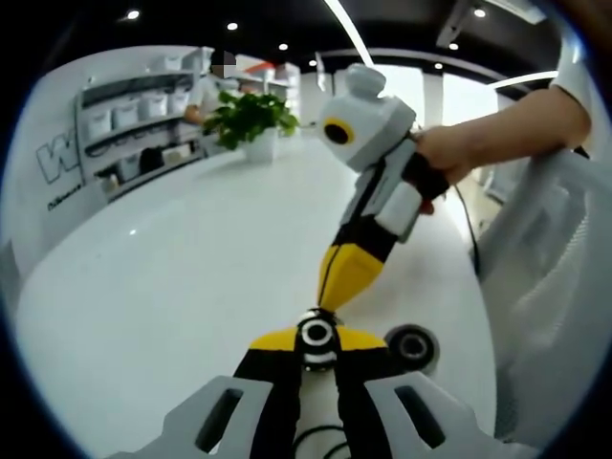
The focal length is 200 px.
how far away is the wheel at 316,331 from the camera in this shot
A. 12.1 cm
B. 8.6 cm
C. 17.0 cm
A. 12.1 cm

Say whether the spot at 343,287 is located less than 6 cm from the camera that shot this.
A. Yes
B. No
B. No

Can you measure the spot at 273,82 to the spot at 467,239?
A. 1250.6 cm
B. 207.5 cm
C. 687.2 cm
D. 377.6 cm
D. 377.6 cm

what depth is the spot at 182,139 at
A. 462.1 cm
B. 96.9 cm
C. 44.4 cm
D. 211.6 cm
D. 211.6 cm

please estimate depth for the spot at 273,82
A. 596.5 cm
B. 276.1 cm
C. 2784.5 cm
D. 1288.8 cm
B. 276.1 cm

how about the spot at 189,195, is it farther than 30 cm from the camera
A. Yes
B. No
A. Yes

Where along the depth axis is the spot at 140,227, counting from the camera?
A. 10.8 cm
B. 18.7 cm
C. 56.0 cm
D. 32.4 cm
D. 32.4 cm

